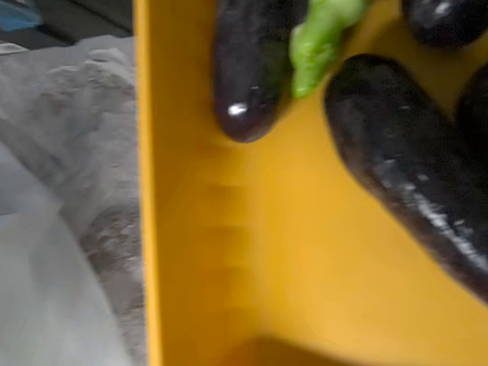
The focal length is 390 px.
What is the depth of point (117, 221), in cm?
30.0
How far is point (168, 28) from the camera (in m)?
0.188
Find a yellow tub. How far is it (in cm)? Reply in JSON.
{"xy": [303, 310], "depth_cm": 21.3}
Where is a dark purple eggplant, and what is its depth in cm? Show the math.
Location: (254, 11)
Edge pixels: (217, 7), (289, 9)
Size in the image = √((289 − 217)² + (9 − 7)²) = 72 px
Actual size ≈ 3.7 cm
Distance = focal length × actual size / size in the image = 390 × 3.7 / 72 = 20.0 cm
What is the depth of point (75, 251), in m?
0.299
